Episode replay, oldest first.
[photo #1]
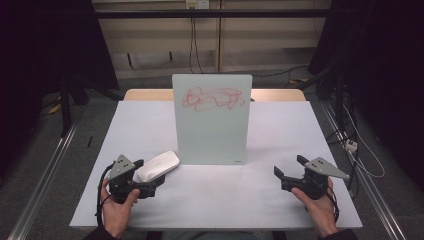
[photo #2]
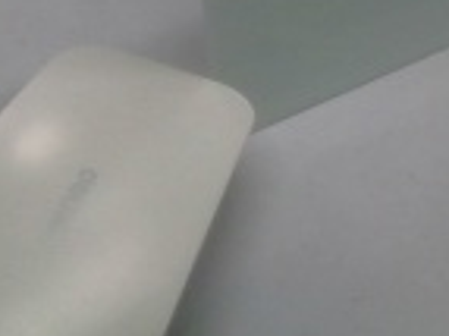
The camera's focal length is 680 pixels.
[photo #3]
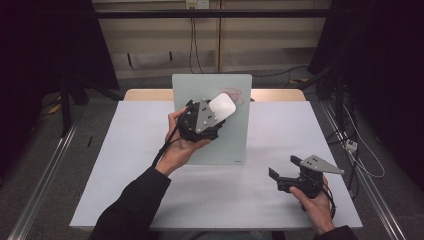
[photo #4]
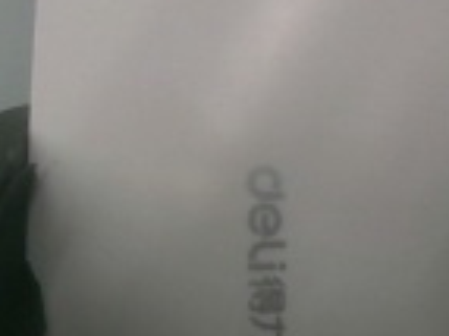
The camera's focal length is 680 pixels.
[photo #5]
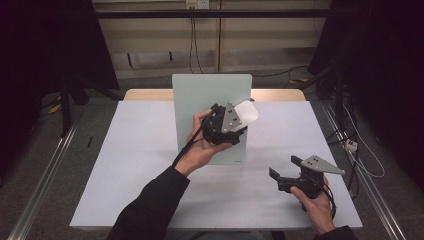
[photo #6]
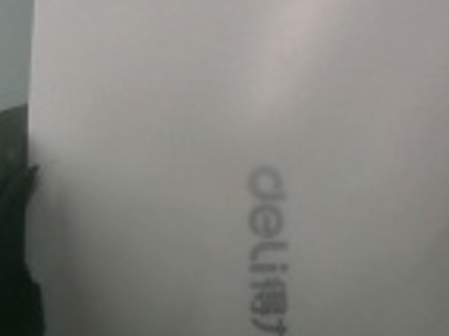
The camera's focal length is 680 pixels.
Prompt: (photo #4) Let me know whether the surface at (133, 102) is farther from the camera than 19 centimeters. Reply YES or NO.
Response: NO

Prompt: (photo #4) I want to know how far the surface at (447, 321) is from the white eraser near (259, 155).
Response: Looks like 3.2 centimeters.

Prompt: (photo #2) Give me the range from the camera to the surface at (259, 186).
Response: Roughly 21.0 centimeters from the viewpoint.

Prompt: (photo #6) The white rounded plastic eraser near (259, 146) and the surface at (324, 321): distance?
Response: Close to 2.3 centimeters.

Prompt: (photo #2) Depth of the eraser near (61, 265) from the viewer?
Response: About 14.8 centimeters from the camera.

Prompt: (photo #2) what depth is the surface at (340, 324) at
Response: 18.4 centimeters, roughly.

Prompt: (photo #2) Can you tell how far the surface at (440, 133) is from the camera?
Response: The surface at (440, 133) sits about 23.7 centimeters away.

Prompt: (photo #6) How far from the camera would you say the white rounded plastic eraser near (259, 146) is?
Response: Depth: 8.8 centimeters.

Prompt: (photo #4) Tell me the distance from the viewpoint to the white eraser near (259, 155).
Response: 9.0 centimeters.

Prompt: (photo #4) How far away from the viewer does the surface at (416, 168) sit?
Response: Roughly 9.1 centimeters from the viewpoint.

